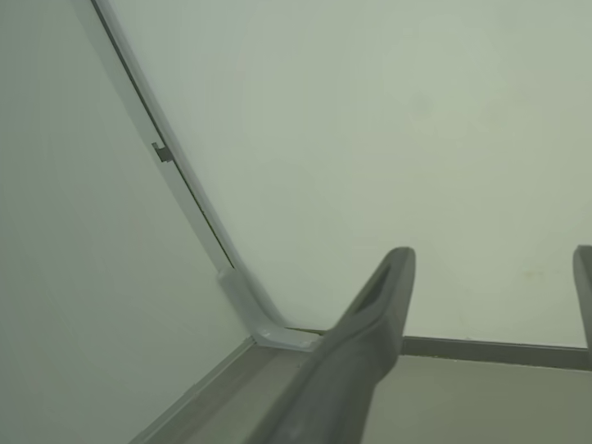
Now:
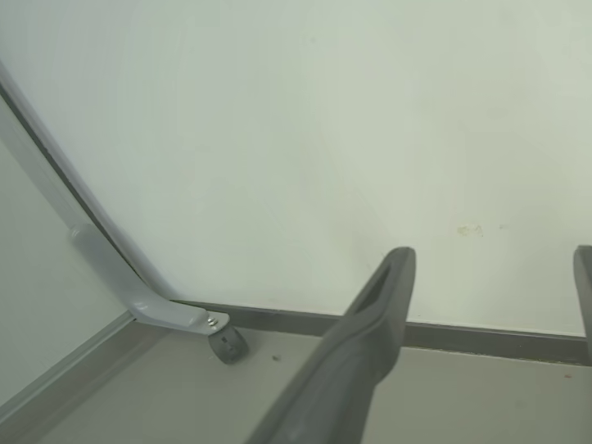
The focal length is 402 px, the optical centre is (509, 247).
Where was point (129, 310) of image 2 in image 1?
[252, 336]
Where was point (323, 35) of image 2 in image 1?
[446, 151]
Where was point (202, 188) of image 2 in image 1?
[332, 243]
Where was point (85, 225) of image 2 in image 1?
[228, 269]
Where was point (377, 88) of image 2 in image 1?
[479, 183]
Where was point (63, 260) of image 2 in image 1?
[210, 296]
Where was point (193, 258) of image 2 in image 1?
[309, 294]
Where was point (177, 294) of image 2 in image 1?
[290, 323]
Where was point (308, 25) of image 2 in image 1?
[437, 145]
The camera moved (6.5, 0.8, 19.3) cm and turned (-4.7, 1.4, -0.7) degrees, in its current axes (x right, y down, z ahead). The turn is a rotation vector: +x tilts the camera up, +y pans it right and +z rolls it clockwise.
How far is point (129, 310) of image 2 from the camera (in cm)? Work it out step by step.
In image 1: (252, 336)
Lens distortion: too large to triangulate
Depth ~ 65.7 cm
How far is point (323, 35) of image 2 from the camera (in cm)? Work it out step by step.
In image 1: (446, 151)
Lens distortion: small
Without the rotation = (446, 151) rotated by (4.7, -1.4, 0.7) degrees = (436, 114)
Shift in x = 436 - 323 = 113 px
Pixels from centre = 436 - 509 = -73 px
Depth = (focal length * move right - pixels from centre * move ahead) / shift = (402 * 6.5 - (-73) * 19.3) / 113 = (2613 - (-1408.9)) / 113 = 4021.9 / 113 = 35.6 cm
